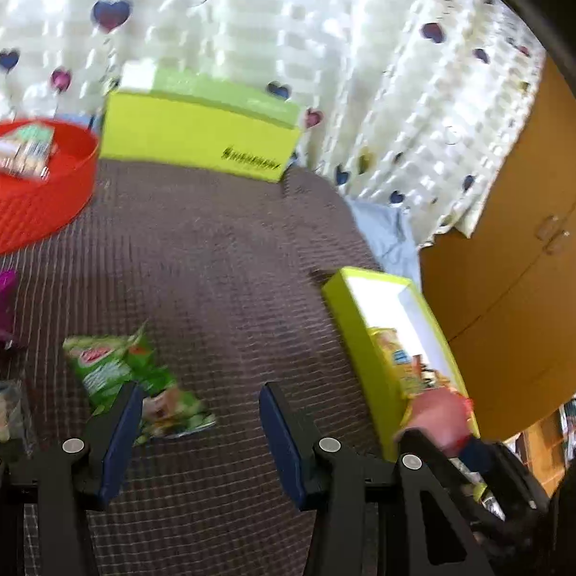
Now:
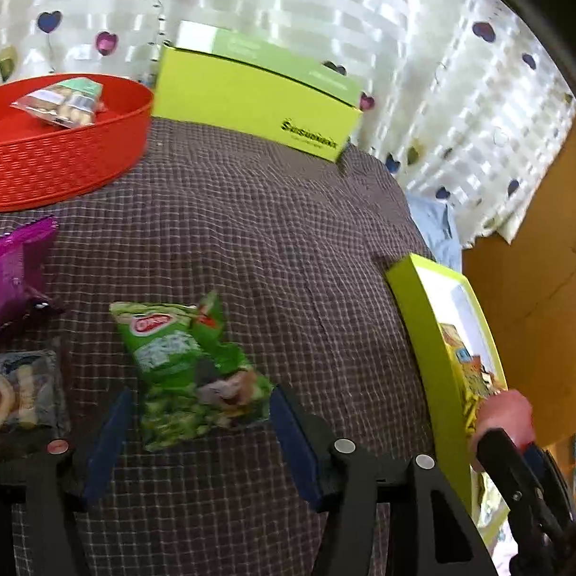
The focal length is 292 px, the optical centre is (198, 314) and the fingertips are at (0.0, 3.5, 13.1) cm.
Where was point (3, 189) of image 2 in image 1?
out of view
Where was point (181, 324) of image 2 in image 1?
[118, 353]
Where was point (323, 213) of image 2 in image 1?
[255, 239]
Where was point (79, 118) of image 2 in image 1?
[33, 166]
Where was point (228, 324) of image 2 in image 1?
[161, 349]
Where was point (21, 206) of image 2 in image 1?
out of view
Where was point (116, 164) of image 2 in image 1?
[67, 212]
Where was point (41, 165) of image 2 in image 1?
[2, 221]
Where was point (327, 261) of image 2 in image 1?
[257, 285]
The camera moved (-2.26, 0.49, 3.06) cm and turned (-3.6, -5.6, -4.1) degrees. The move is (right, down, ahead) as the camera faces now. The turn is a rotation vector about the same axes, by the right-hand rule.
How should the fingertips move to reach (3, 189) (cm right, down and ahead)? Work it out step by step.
Match in image 1: out of view, so can't triangulate
Depth by eye ≈ 14.6 cm
Right of the camera ≈ -12.7 cm
Down from the camera ≈ -8.2 cm
Offset = (right, down, depth) - fingertips = (-12.7, -8.2, 14.6) - (0.0, 3.5, 13.1) = (-12.7, -11.7, 1.5) cm
Between the fingers? no
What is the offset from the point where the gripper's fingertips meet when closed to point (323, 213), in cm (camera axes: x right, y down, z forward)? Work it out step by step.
Match in image 1: (255, 239)
Lens distortion: too large to triangulate
Depth by eye ≈ 23.3 cm
Right of the camera ≈ 11.2 cm
Down from the camera ≈ -9.1 cm
Offset = (right, down, depth) - fingertips = (11.2, -9.1, 23.3) - (0.0, 3.5, 13.1) = (11.2, -12.6, 10.2) cm
Between the fingers? no
